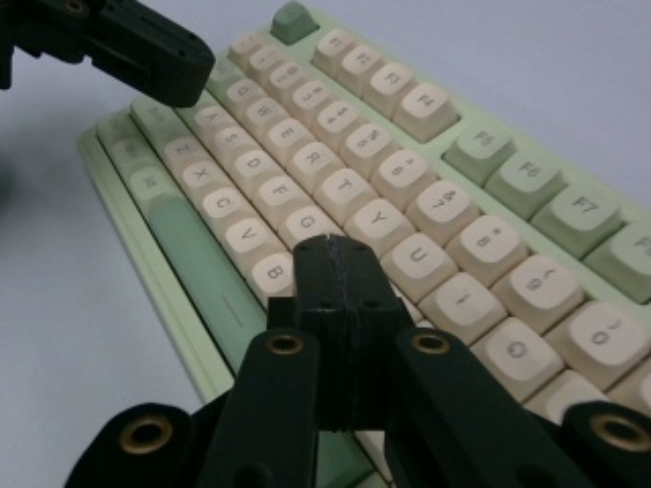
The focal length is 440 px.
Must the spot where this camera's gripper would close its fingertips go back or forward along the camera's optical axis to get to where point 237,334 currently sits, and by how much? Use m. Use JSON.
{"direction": "forward", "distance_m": 0.019}

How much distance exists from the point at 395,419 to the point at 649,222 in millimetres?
102

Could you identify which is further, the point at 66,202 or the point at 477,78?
the point at 477,78

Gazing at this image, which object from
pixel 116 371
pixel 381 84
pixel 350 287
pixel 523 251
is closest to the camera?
pixel 350 287

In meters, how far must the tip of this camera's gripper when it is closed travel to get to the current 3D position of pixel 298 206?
0.05

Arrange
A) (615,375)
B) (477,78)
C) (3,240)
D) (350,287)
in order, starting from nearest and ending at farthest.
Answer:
(350,287), (615,375), (3,240), (477,78)

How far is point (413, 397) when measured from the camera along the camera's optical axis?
6.1 cm

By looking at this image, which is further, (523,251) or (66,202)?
(66,202)

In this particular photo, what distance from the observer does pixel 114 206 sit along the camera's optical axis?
0.18 metres

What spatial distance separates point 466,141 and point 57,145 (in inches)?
8.51

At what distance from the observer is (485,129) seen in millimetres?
156

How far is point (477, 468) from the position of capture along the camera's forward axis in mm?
47

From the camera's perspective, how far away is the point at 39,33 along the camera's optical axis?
138 millimetres

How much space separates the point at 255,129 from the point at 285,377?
14.2 cm

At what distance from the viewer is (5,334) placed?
0.17 meters

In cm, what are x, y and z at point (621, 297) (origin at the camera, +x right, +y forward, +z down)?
(8.0, 12.7, 1.5)

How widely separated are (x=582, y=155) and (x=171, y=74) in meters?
0.17

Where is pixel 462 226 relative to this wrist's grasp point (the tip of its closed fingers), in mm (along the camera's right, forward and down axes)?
(43, 29, -12)

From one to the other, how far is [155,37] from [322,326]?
0.12 metres

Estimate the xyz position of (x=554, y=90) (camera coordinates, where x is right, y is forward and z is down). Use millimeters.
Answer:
(110, 221, -74)

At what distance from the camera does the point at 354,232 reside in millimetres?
149

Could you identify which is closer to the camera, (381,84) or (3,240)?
(381,84)

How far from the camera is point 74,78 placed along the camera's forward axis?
0.28 meters

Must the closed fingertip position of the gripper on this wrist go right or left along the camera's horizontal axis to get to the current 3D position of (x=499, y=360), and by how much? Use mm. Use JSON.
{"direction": "right", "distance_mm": 45}

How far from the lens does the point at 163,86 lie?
0.15 meters

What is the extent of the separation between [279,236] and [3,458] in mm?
122

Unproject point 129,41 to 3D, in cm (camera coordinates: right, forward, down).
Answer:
(-6.6, 14.4, -6.9)
